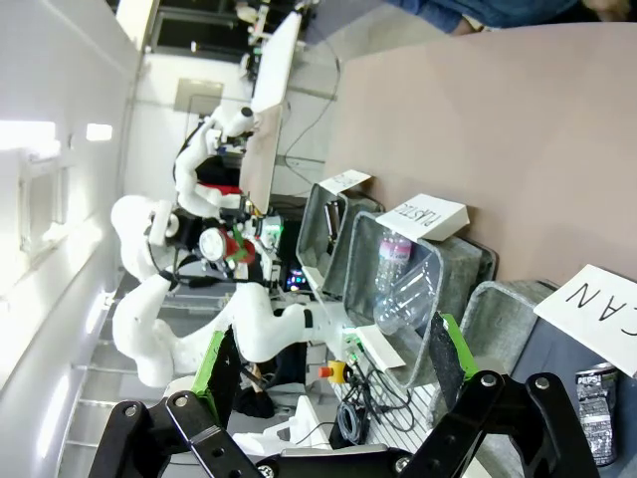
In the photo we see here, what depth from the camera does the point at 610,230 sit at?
0.306m

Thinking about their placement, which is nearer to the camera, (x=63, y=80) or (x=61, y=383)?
(x=63, y=80)

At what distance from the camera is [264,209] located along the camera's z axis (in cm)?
205.1

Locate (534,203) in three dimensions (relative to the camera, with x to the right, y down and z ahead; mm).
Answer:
(283, -56, 415)

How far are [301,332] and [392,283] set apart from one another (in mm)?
460

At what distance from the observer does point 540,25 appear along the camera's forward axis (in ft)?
1.239

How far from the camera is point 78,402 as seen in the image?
2908 mm

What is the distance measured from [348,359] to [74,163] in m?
3.435

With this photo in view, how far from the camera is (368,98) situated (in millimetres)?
881

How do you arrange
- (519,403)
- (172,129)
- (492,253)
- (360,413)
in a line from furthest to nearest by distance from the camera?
1. (172,129)
2. (360,413)
3. (492,253)
4. (519,403)

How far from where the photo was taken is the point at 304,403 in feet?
4.288

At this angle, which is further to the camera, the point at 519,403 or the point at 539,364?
the point at 539,364

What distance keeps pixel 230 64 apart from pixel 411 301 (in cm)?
598.4

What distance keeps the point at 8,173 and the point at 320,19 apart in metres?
3.879

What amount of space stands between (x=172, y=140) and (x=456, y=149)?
5.636m

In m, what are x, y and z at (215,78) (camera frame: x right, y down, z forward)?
(-1.715, -2.780, 5.407)

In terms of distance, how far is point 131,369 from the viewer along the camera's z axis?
357.6 cm

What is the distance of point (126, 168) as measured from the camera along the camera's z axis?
5142 millimetres

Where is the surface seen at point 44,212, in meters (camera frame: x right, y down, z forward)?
(-2.294, -0.280, 2.408)

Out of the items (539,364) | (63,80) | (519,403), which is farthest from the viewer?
(63,80)

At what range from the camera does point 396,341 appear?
644 mm

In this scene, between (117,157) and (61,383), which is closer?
(61,383)

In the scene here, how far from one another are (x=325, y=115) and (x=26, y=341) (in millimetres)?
3120
